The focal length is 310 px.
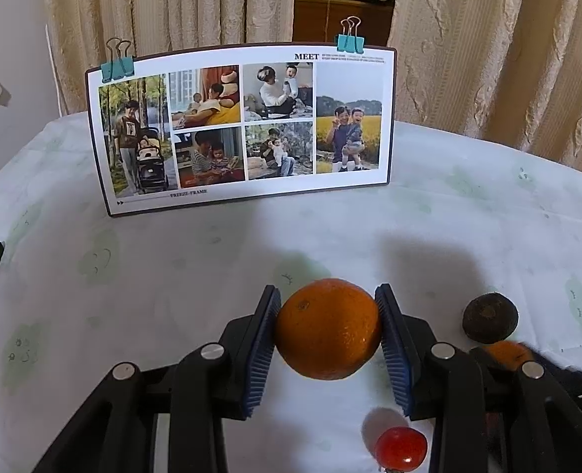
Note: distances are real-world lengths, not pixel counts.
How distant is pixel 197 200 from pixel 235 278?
0.309 feet

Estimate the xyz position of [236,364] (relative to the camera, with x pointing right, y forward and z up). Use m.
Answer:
(-0.015, 0.077, -0.034)

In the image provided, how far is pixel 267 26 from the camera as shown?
444mm

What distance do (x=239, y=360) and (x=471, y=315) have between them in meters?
0.18

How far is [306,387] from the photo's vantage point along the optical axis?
0.17 meters

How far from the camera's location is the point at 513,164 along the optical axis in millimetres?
339

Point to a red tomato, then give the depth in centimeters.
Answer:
[400,449], 12.6 centimeters

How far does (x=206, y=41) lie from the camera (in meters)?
0.44

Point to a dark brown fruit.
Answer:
[490, 316]

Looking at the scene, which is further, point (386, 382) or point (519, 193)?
point (519, 193)

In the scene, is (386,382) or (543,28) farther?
(543,28)

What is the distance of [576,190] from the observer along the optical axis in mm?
320

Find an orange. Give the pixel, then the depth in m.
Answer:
(327,329), 0.095 m

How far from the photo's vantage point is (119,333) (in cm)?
19.1

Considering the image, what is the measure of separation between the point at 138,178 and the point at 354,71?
22.4 centimetres

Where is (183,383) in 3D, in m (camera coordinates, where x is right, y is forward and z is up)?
(-0.027, 0.067, -0.036)

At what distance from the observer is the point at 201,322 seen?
0.670 ft

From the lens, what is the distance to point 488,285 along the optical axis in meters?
0.22

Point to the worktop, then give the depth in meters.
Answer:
(180, 284), 0.224 meters

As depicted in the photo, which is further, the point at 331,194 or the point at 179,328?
the point at 331,194
